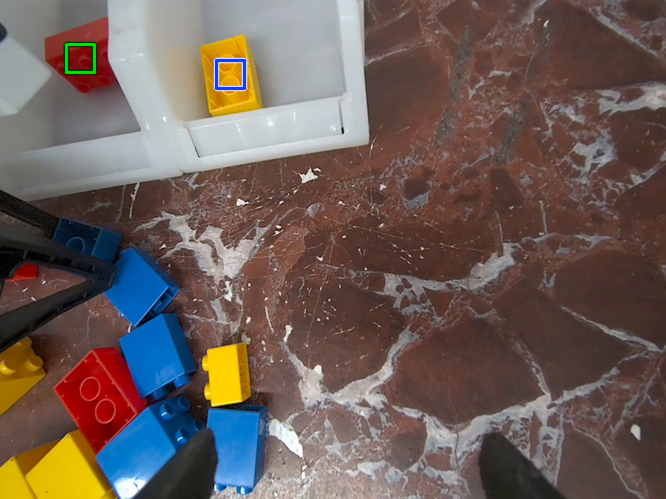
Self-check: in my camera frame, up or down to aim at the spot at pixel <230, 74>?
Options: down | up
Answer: up
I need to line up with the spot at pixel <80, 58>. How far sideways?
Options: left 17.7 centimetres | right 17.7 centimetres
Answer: left 17.7 centimetres
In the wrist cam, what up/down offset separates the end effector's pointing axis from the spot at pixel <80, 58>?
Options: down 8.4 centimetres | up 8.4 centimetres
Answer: up 8.4 centimetres
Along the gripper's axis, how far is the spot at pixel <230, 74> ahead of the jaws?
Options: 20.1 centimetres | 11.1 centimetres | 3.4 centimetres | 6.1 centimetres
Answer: 20.1 centimetres
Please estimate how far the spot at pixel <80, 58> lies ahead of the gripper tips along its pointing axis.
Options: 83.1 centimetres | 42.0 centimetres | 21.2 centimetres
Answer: 21.2 centimetres
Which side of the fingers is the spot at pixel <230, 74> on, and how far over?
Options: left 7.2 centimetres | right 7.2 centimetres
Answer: left 7.2 centimetres
